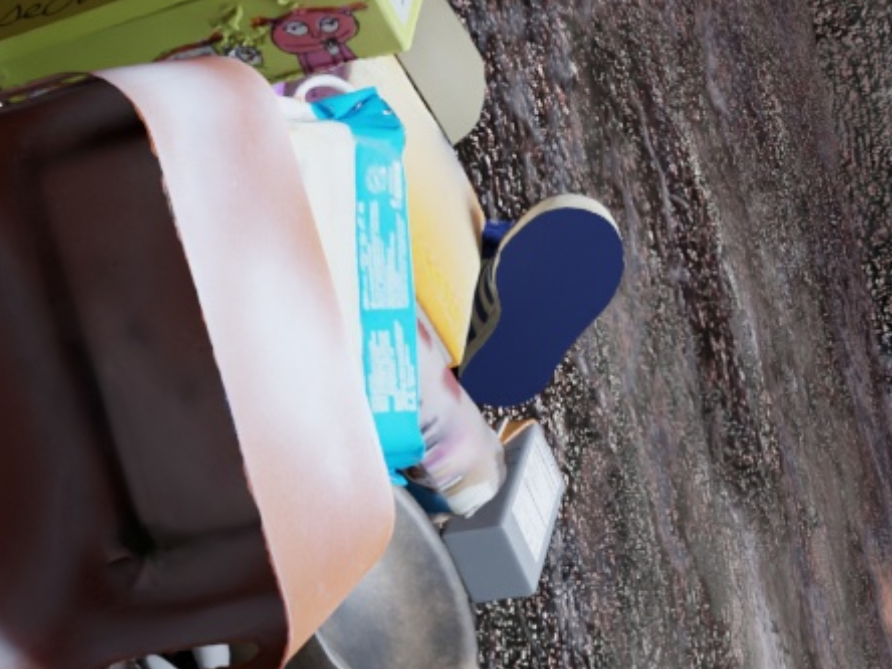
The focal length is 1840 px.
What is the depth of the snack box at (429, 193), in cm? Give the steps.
Endpoints: (318, 75), (463, 361)
Real span ≈ 21.3 cm
Span in the image = √((463 − 318)² + (361 − 75)²) = 321 px
Distance from the camera = focal length × real span ÷ span in the image = 1840 × 21.3 ÷ 321 = 122.1 cm
